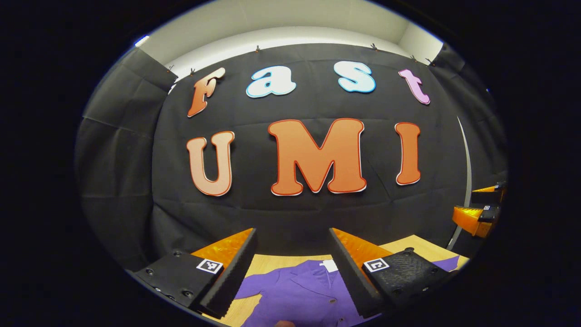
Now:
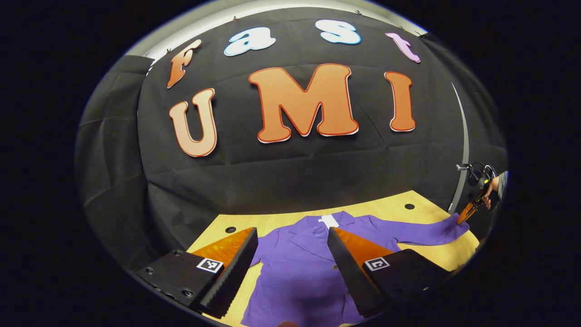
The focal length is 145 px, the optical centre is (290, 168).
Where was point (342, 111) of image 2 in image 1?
[353, 169]
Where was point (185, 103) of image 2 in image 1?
[204, 140]
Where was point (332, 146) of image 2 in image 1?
[340, 202]
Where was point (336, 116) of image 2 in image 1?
[346, 175]
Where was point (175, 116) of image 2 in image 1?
[192, 149]
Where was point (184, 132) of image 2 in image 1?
[200, 169]
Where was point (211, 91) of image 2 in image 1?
[231, 134]
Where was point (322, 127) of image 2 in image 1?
[332, 185]
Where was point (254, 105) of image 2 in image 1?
[271, 156]
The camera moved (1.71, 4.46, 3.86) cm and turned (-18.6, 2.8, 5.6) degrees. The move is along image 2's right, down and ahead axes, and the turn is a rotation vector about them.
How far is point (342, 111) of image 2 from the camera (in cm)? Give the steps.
In image 1: (353, 169)
Lens distortion: too large to triangulate
Estimated depth ~ 45.2 cm
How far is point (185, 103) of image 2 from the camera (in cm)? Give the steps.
In image 1: (204, 140)
Lens distortion: too large to triangulate
Estimated depth ~ 46.6 cm
